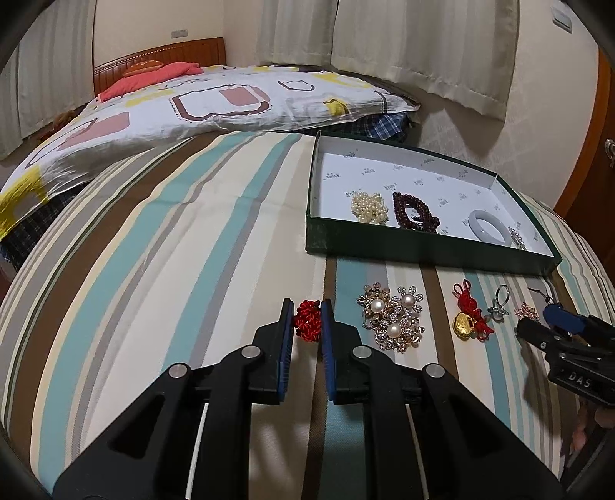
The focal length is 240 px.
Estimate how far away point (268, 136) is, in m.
0.408
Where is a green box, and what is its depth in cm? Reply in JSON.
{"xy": [384, 246], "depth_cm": 17.9}
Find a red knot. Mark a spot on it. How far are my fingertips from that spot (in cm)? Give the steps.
Where the fingertips would meet: pixel (306, 309), depth ≈ 13.1 cm
Red knot: pixel (308, 325), depth ≈ 11.4 cm
Forward = object depth − fingertip depth = 11.4 − 13.1 = -1.7 cm
Right of the fingertips ≈ 0.1 cm
Down from the fingertips ≈ 0.4 cm
Straight-line distance = √(forward² + right² + down²) = √((-1.7)² + 0.1² + 0.4²) = 1.7 cm
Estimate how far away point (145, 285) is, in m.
0.153
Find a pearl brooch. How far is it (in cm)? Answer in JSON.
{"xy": [392, 317], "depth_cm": 14.3}
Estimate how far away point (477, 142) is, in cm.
69.6
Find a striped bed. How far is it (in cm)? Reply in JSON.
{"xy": [173, 269], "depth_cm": 16.7}
